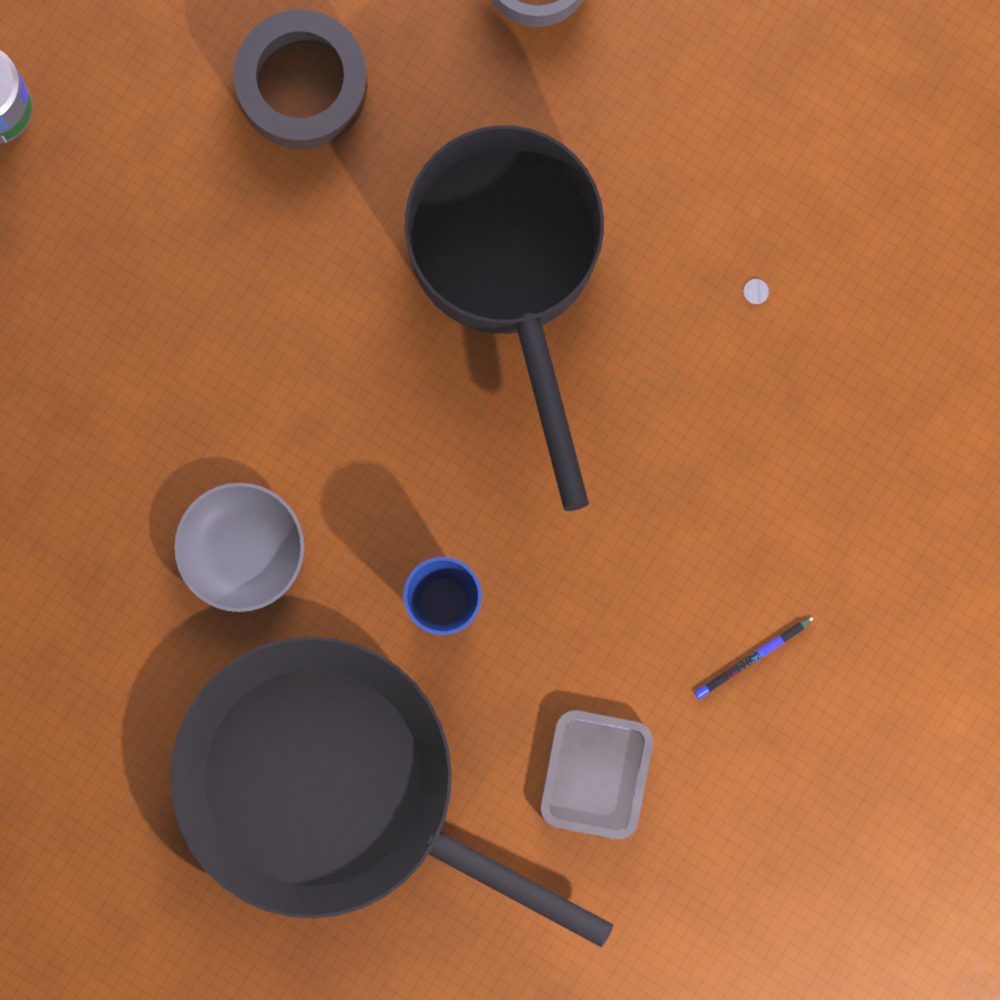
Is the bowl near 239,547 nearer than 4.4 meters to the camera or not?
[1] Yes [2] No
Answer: 1
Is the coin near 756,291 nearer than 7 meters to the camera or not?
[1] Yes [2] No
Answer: 1
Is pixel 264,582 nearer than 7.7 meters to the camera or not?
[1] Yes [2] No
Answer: 1
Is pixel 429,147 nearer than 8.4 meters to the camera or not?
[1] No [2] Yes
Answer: 2
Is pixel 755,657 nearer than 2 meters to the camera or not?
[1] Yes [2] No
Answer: 2
